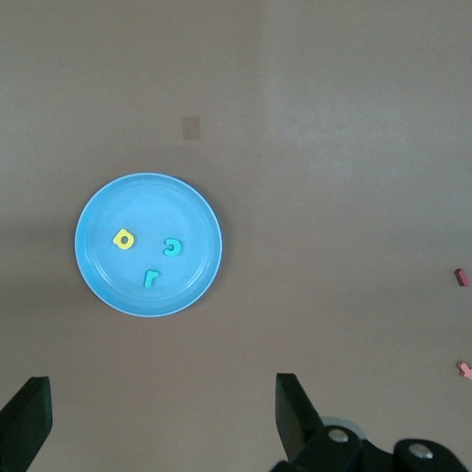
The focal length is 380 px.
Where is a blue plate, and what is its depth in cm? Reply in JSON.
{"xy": [148, 235], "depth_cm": 53.1}
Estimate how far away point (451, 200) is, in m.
0.536
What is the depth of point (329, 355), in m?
0.572
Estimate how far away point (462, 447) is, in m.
0.604
